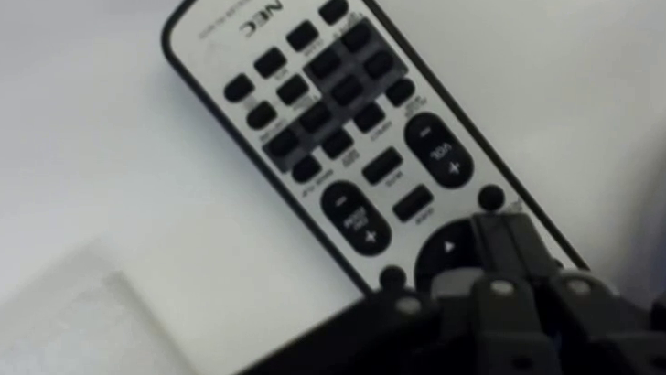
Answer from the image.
<question>Please verify whether the lens is less than 10 cm from the remote control @ <270, 49>.
a. Yes b. No</question>
<answer>b. No</answer>
<question>Work out how far pixel <406, 140> is from the camera's viewpoint.
a. 8.0 cm b. 36.4 cm c. 17.1 cm</question>
<answer>c. 17.1 cm</answer>
<question>How far does the remote control @ <270, 49> sit from pixel <566, 176>?
a. 4.6 cm b. 9.0 cm</question>
<answer>b. 9.0 cm</answer>
<question>Please tell me the depth of pixel <201, 69> as seen from the camera.
a. 53.4 cm b. 17.5 cm c. 30.6 cm</question>
<answer>b. 17.5 cm</answer>
